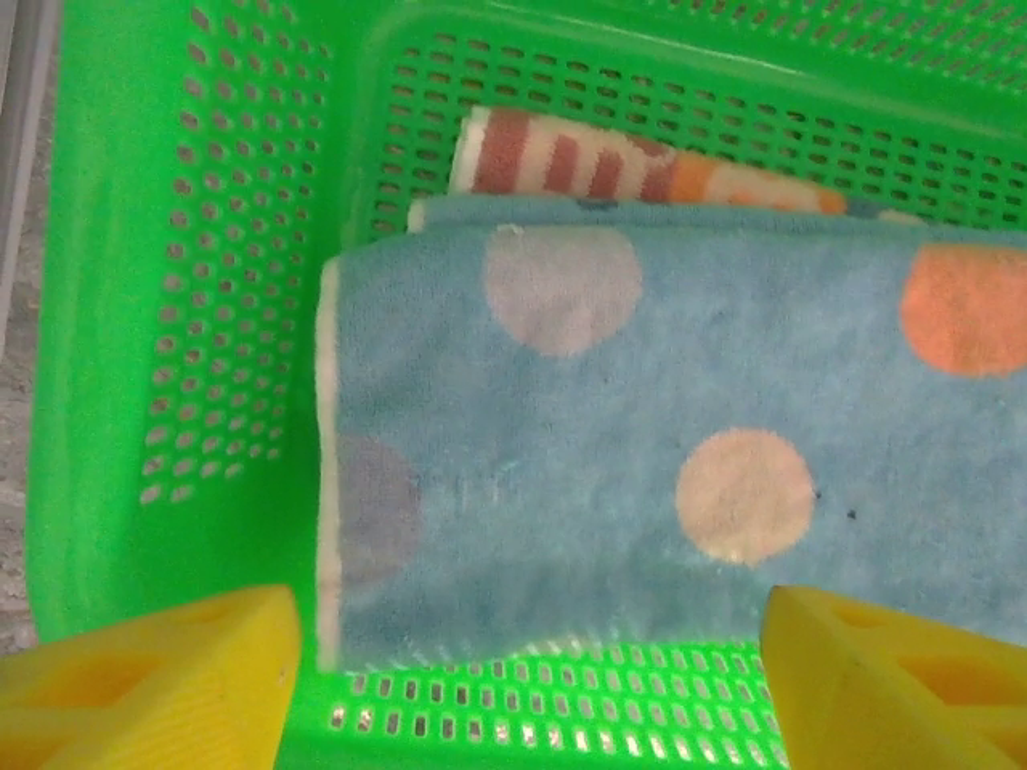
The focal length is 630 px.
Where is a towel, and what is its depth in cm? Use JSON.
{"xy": [607, 421], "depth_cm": 18.8}
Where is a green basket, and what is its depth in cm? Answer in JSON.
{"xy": [244, 140], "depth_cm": 15.8}
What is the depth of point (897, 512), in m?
0.203
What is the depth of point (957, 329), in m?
0.187
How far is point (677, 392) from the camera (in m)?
0.192
